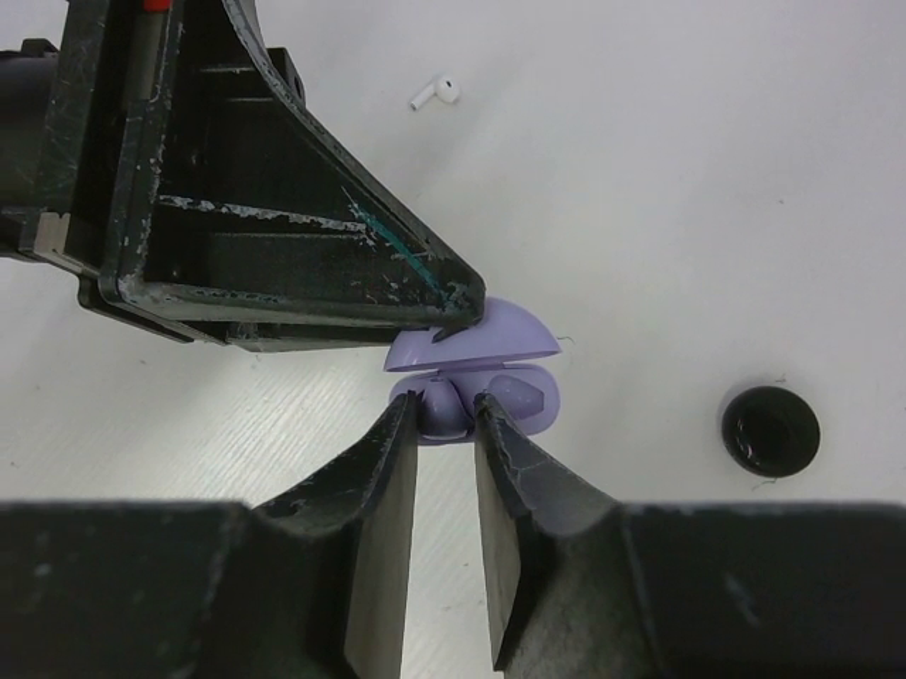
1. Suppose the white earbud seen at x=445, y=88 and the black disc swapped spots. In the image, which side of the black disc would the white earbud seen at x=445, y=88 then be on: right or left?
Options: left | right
right
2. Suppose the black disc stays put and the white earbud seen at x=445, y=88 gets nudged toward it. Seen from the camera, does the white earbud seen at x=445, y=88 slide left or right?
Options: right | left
right
